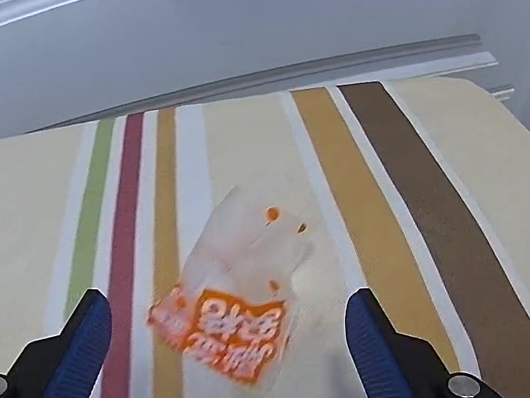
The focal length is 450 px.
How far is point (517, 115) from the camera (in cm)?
58.0
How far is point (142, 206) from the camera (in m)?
0.230
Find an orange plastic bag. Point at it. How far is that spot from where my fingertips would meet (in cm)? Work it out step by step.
Where the fingertips would meet: pixel (229, 304), depth ≈ 13.1 cm
Orange plastic bag: pixel (226, 315), depth ≈ 16.1 cm
Ahead = object depth - fingertip depth = 16.1 - 13.1 = 3.0 cm
Right of the fingertips ≈ -0.1 cm
Down from the fingertips ≈ 1.2 cm
Distance = √(ahead² + right² + down²) = √(3.0² + (-0.1)² + 1.2²) = 3.2 cm
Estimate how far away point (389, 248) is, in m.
0.189
